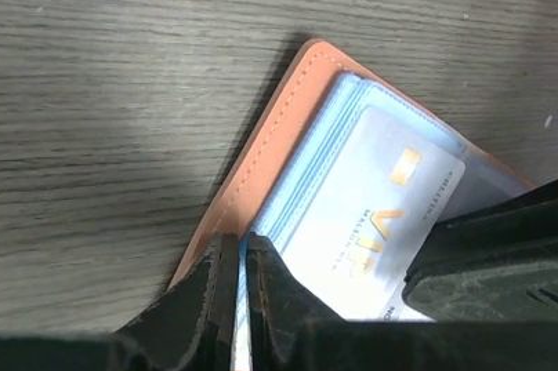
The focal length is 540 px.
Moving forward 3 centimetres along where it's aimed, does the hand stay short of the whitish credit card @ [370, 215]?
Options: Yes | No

No

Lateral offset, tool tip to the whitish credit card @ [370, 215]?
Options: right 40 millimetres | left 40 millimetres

right 40 millimetres

